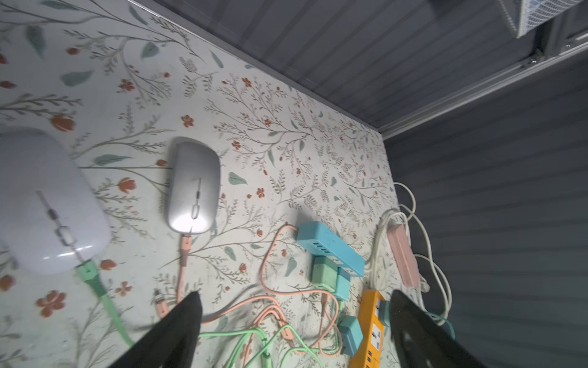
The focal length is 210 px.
1. Sideways distance, fingertips to the grey mouse at <193, 203>?
left 11.7 cm
2. Sideways distance, fingertips to the white mouse at <54, 220>?
left 19.1 cm
3. After a 4 cm push forward along its pointing axis, is the end effector still shy of the white mouse at <54, 220>?
yes
